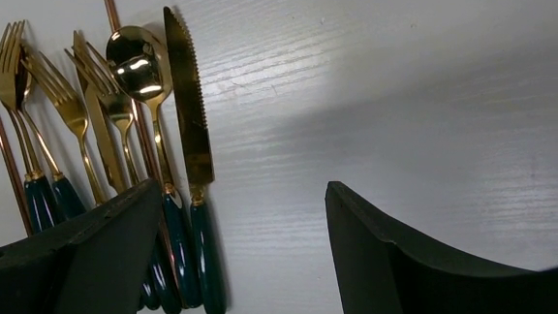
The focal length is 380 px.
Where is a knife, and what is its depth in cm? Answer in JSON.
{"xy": [184, 70], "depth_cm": 21.8}
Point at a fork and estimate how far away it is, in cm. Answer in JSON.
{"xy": [42, 204], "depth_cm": 27.4}
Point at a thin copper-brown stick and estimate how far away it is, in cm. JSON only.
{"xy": [8, 156], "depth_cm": 29.5}
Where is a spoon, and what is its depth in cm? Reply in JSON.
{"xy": [139, 65], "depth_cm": 21.1}
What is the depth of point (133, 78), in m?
0.21
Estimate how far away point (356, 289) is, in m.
0.10
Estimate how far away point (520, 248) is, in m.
0.18
